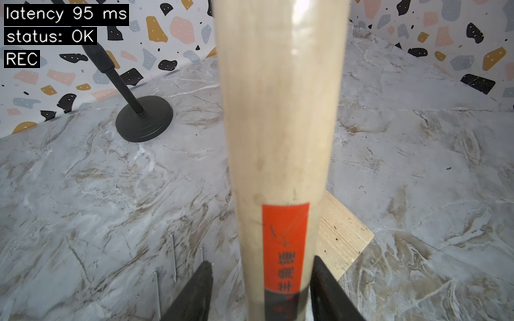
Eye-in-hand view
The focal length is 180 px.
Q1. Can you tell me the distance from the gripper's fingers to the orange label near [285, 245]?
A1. 4.4 cm.

